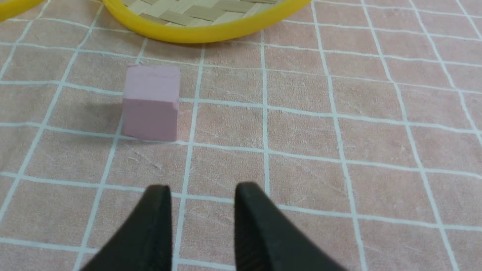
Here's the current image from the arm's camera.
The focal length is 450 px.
Does the small pink cube at [153, 81] measure wider than 56 mm across? (Y/N)

N

Can you tell how far the small pink cube at [153, 81] is from the camera (mm)?

277 mm

